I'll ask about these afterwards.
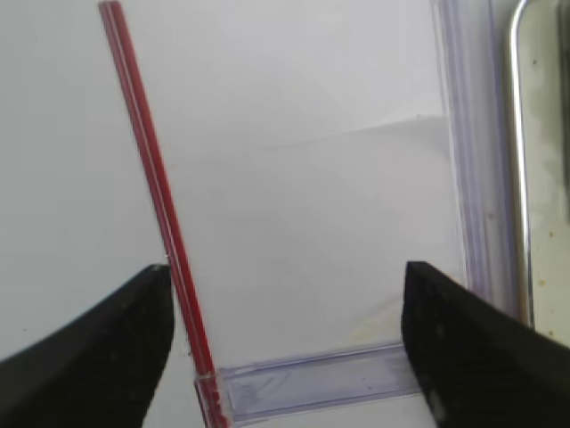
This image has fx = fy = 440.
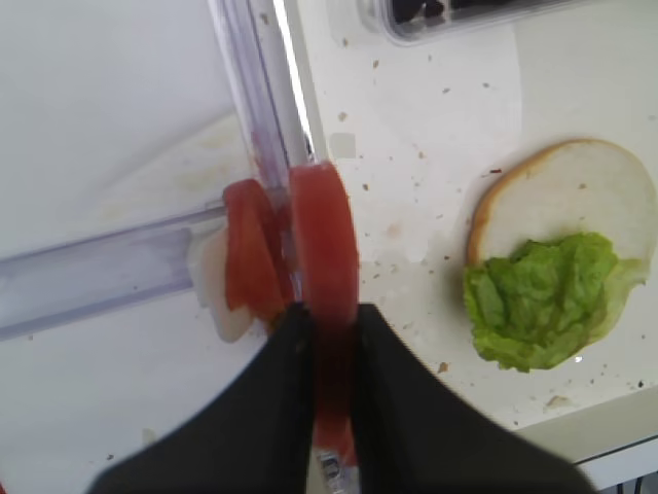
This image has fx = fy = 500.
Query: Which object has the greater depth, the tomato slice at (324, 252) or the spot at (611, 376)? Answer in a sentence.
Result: I think the spot at (611, 376).
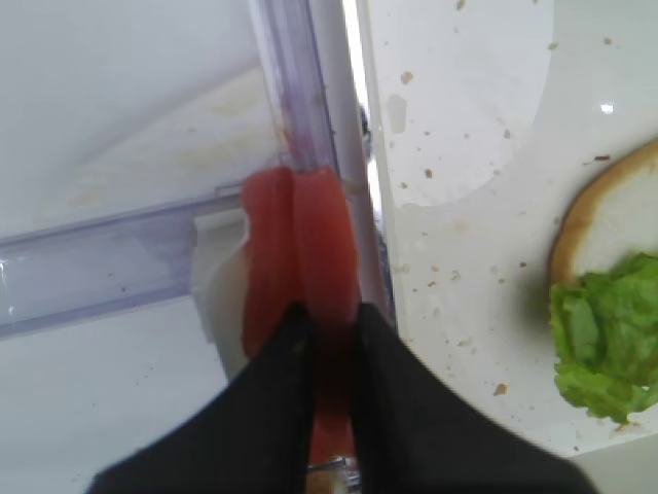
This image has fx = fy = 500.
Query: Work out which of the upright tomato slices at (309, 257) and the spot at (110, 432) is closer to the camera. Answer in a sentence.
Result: The upright tomato slices at (309, 257) are the nearer one.
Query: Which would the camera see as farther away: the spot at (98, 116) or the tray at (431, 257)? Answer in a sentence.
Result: I'd go with the tray at (431, 257).
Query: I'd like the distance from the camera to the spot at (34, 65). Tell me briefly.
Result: Approximately 14.1 centimetres.
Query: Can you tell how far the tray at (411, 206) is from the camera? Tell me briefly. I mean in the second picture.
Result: Approximately 23.3 centimetres.
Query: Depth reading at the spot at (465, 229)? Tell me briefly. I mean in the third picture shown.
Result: Looks like 18.1 centimetres.
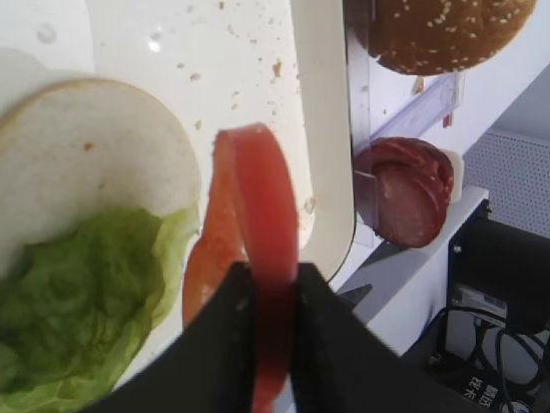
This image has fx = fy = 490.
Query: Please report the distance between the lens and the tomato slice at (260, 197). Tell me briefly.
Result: Around 10.7 centimetres.
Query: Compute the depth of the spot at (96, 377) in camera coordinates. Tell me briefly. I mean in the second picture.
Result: 23.4 centimetres.
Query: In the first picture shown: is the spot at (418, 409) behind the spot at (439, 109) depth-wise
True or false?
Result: true
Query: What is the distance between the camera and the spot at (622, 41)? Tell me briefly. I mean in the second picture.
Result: About 22.4 centimetres from the camera.
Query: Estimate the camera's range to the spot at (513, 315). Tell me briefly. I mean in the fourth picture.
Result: Roughly 45.8 centimetres.
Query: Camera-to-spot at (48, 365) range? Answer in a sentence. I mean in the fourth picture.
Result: The depth is 15.6 centimetres.
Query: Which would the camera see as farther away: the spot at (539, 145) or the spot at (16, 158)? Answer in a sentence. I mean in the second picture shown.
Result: The spot at (539, 145) is deeper.
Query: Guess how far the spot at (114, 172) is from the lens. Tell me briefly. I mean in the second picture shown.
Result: 20.8 centimetres, roughly.
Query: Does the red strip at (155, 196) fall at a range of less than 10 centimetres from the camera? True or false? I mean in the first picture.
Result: false
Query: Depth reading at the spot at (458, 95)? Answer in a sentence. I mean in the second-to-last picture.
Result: It's about 16.0 centimetres away.
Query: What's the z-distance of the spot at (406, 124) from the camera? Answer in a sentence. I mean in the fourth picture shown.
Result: The depth is 35.6 centimetres.
